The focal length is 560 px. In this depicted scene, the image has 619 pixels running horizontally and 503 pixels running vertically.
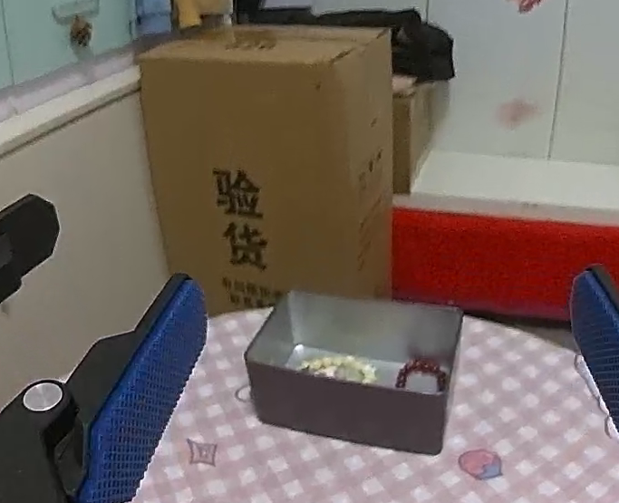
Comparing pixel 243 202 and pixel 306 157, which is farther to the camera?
pixel 243 202

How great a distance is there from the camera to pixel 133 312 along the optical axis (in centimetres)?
123.9

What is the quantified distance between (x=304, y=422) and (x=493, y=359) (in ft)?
0.57

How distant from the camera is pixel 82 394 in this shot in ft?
0.29

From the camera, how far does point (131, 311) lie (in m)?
1.23

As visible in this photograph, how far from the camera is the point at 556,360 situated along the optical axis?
45.0 centimetres

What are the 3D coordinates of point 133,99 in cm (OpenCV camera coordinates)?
(-37.4, -30.2, 110.3)

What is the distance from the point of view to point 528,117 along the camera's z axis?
1.53 m

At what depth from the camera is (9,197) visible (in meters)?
0.85

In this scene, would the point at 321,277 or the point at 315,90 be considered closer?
the point at 315,90

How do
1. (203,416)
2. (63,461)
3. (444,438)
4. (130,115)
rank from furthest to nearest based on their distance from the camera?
(130,115), (203,416), (444,438), (63,461)

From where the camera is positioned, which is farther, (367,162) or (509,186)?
(509,186)

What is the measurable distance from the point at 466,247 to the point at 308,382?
1.11 m

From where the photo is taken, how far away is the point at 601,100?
142.2cm

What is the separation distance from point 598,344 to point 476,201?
1350 mm

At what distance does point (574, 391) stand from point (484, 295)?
1.08 meters

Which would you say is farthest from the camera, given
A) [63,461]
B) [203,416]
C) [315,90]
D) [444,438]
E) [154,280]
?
[154,280]

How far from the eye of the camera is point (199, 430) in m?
0.42

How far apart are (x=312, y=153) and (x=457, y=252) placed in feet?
1.96

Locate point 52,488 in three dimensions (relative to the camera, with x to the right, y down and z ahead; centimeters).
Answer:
(-3.6, 3.5, 6.8)

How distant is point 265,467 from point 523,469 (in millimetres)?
183

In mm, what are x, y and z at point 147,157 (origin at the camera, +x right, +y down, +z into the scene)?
(-357, -194, 1181)

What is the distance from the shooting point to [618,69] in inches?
53.38
